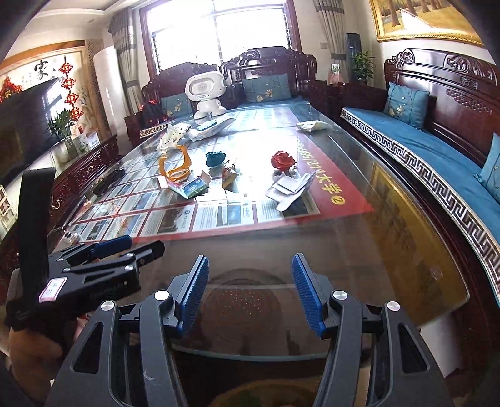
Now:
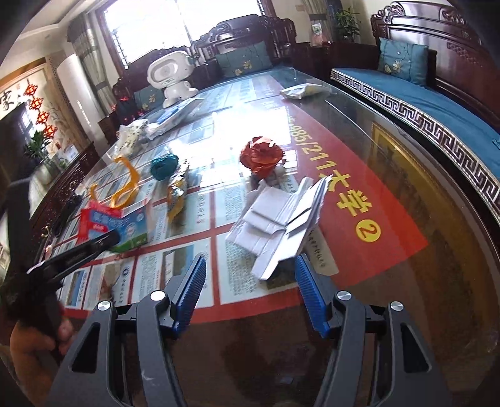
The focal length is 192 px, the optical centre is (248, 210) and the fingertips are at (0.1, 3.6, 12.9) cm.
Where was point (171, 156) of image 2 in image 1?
[222, 152]
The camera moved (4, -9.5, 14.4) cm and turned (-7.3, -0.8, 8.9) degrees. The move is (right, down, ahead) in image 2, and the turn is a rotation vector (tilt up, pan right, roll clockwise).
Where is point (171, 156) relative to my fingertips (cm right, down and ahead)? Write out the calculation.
Same point in image 1: (222, 152)
Lens distortion: too large to triangulate
Depth by eye ≈ 28.2 cm
Right of the camera ≈ -12.3 cm
Down from the camera ≈ -8.6 cm
Offset = (right, down, depth) − fingertips = (-12.3, -8.6, 28.2) − (0.1, 3.6, 12.9) = (-12.4, -12.2, 15.3) cm
Would the fingertips close on that exact spot? no
